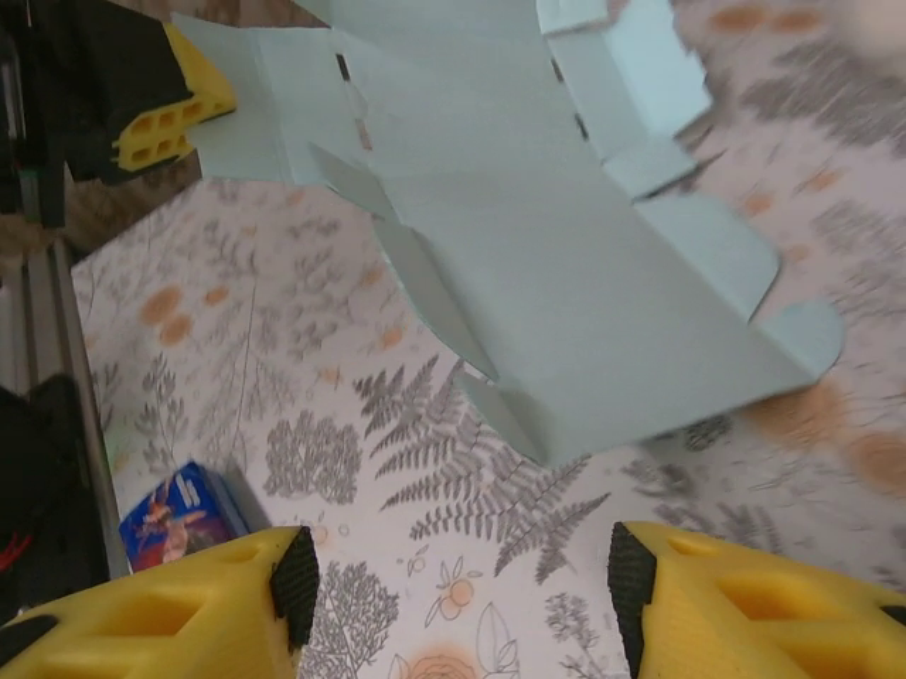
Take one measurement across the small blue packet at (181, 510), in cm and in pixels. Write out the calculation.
Actual span ~ 5.7 cm
Endpoints: (121, 532), (230, 493)
Span in pixels = sqrt((230 - 121)**2 + (532 - 493)**2) = 116 px
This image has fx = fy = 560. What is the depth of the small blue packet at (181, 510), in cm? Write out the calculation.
Distance from the camera = focal length * actual span / span in pixels = 560 * 5.7 / 116 = 27.5 cm
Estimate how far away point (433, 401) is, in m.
0.30
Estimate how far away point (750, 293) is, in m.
0.28
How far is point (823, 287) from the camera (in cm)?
26.8
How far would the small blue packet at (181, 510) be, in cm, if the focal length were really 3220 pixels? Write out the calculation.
Distance from the camera = focal length * actual span / span in pixels = 3220 * 5.7 / 116 = 158.2 cm
